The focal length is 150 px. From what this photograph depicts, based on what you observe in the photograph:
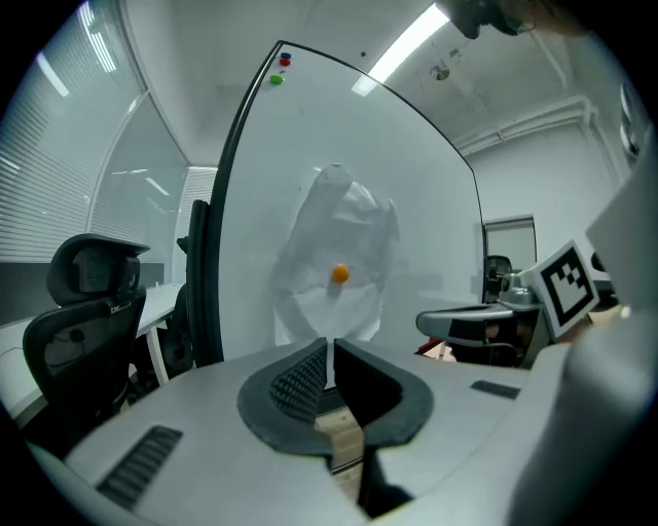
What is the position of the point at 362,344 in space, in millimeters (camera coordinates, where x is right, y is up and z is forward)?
(22, -54, 94)

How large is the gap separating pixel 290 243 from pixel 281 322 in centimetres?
11.7

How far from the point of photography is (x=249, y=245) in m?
0.200

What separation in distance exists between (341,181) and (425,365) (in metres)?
0.283

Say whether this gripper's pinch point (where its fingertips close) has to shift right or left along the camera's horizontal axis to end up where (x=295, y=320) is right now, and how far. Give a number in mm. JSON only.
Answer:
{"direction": "left", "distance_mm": 58}

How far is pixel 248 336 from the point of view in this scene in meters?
0.196

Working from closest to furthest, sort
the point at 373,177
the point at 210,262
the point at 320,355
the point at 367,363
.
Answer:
the point at 367,363
the point at 320,355
the point at 210,262
the point at 373,177

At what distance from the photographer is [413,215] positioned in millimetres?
352

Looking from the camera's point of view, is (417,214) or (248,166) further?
(417,214)

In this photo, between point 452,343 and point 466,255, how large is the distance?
0.612 m

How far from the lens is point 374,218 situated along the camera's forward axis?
0.933 ft

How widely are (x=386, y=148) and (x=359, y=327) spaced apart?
1.358 feet

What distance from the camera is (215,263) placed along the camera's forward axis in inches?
7.04

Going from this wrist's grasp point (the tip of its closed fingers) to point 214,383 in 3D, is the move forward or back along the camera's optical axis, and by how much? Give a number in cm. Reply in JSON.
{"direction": "back", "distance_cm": 6.5}

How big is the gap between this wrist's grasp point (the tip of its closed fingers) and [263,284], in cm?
14.1

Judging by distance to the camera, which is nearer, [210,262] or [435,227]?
[210,262]

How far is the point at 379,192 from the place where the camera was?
301mm

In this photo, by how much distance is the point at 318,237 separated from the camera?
9.51 inches

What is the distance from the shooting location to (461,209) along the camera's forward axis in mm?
515

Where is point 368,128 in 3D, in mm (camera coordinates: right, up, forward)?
(96, 322, 297)

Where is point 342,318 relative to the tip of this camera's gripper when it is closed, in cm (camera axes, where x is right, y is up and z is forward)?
(1.7, -4.4, 14.8)

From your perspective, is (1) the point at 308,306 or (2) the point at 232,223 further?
(1) the point at 308,306

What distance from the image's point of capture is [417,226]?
0.358 meters

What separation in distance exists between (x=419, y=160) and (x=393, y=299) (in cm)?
42.3

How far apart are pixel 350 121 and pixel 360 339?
463 millimetres

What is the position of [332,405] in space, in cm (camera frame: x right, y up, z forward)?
(0.8, -27.3, 23.5)

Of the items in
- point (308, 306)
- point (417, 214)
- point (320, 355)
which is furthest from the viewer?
point (417, 214)
